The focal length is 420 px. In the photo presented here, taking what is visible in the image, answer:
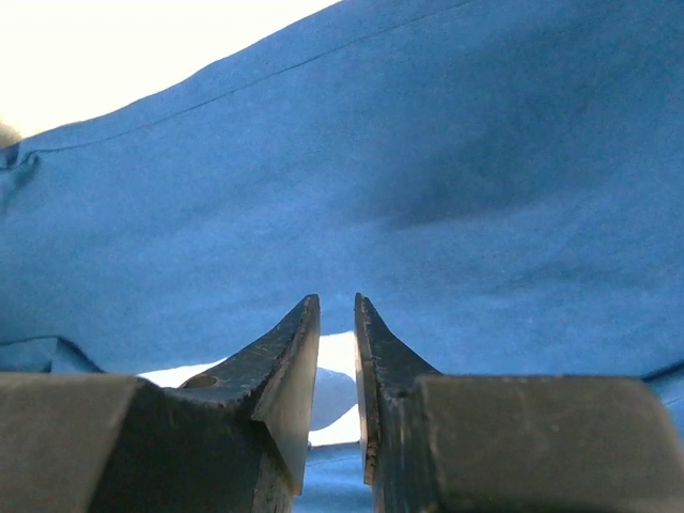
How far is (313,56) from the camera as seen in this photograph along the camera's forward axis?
14.4 cm

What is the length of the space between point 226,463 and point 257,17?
13.8 cm

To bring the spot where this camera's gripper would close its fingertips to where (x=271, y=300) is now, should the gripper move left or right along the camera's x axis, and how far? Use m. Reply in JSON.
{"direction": "left", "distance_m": 0.032}

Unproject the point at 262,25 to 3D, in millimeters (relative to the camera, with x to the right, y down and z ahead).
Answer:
(-30, -78, 142)

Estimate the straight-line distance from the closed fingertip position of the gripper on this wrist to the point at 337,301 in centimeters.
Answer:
4.6

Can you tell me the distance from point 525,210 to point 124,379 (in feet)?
0.515

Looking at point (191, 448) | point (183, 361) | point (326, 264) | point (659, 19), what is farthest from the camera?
point (183, 361)

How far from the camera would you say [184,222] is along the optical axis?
0.603ft

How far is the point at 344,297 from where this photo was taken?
194 mm

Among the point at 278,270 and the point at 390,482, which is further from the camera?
the point at 278,270

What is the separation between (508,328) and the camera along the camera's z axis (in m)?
0.192

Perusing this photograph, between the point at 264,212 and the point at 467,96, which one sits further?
the point at 264,212

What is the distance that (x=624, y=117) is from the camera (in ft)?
0.468

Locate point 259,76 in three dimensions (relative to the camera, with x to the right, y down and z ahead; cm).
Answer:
(-3.3, -6.4, 14.9)

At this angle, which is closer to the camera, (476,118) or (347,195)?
(476,118)

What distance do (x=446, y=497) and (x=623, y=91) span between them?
15.5 cm

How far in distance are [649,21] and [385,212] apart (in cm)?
10.4

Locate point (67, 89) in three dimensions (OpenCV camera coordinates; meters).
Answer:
(-0.109, -0.064, 0.161)

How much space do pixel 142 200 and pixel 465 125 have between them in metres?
0.136

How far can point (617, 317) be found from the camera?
0.602 feet

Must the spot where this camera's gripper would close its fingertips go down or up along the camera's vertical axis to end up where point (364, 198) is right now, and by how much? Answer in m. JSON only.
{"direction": "up", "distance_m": 0.041}

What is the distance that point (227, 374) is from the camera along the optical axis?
80mm

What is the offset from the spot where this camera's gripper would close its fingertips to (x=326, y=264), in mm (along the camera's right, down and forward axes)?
(-5, -14, 38)

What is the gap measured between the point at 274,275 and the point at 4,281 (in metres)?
0.145

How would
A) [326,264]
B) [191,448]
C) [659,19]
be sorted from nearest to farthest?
1. [191,448]
2. [659,19]
3. [326,264]

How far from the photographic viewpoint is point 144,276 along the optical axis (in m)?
0.201

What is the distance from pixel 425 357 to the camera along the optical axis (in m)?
0.207
